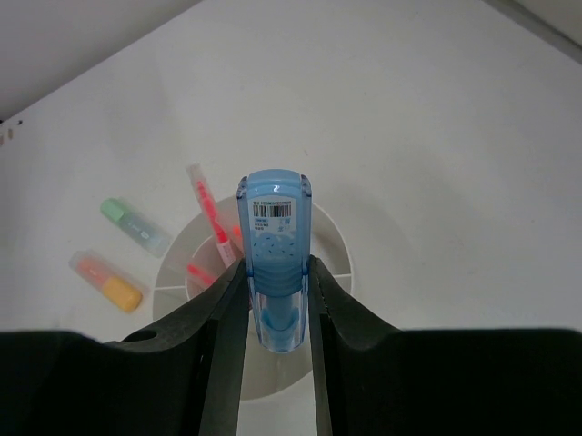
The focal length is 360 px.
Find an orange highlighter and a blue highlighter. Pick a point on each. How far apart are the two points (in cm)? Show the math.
Orange highlighter: at (87, 263), depth ≈ 39.9 cm
Blue highlighter: at (274, 197), depth ≈ 12.1 cm
Gap in the image plane ≈ 23.1 cm
Depth gap = 39.9 − 12.1 = 27.8 cm
Straight-line distance = √(gap in the image plane² + depth gap²) = √(23.1² + 27.8²) = 36.1 cm
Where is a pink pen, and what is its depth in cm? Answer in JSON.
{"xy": [209, 213], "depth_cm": 21.7}
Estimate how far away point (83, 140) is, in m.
0.523
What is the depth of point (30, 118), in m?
0.592
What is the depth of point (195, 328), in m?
0.078
